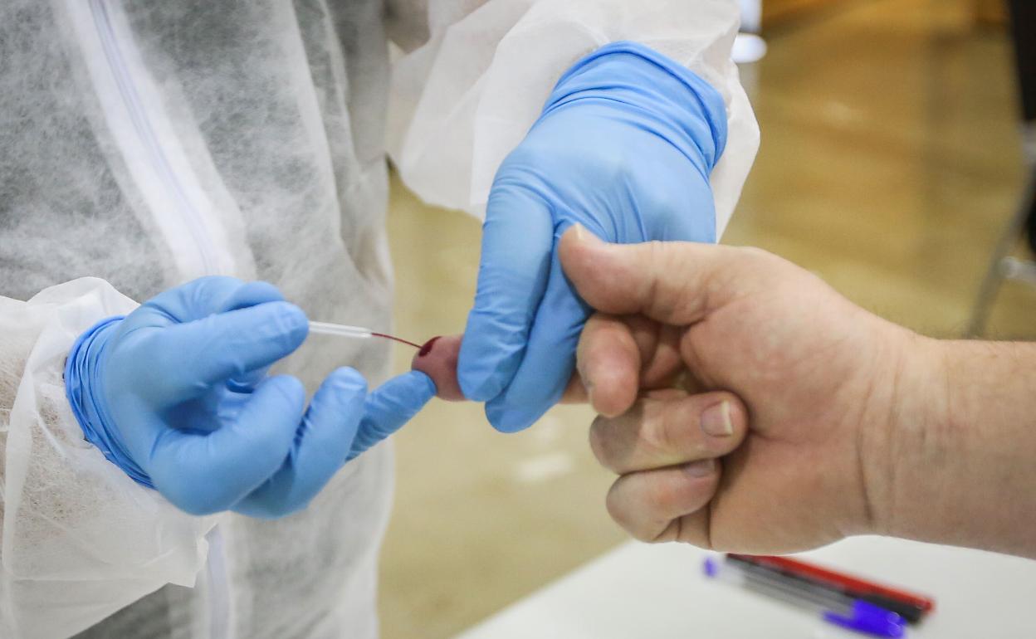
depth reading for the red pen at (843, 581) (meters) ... 0.71
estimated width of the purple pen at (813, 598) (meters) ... 0.01
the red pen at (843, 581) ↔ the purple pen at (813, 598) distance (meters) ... 0.02
